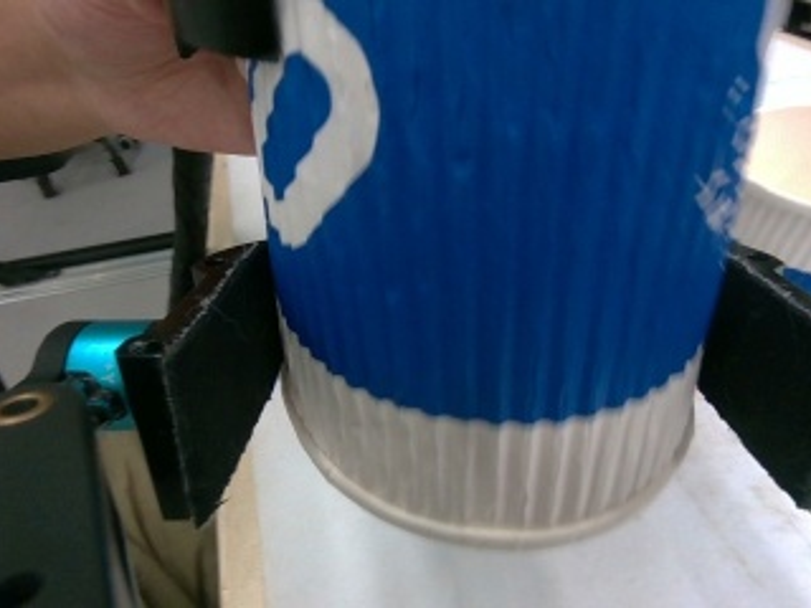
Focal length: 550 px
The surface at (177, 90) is 11.8 cm above the tabletop.
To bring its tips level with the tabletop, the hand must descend 9.8 cm.
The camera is 17.9 cm above the tabletop.
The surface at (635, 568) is 0.0 cm above the tabletop.
